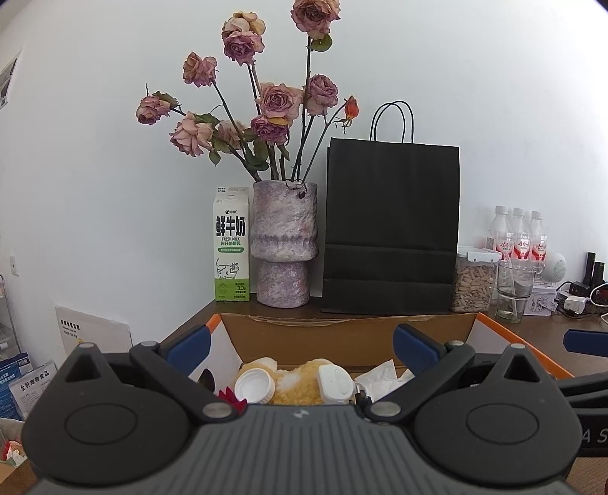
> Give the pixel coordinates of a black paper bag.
(391, 229)
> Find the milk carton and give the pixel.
(232, 248)
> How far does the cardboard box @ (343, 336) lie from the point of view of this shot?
Around 31.8 cm
